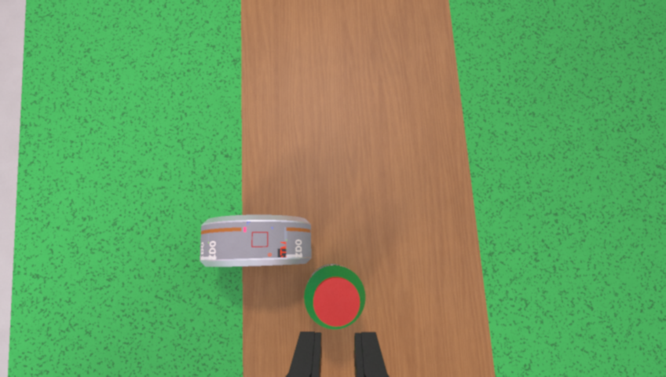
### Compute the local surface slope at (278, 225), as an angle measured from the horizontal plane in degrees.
30 degrees.

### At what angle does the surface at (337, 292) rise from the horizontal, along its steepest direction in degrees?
0 degrees.

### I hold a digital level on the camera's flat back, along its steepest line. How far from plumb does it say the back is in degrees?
79 degrees.

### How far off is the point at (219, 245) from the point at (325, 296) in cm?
8.1 cm.

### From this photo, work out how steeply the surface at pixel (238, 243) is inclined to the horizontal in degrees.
8 degrees.

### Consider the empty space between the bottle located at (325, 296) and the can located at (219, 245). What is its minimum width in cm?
1.0 cm.

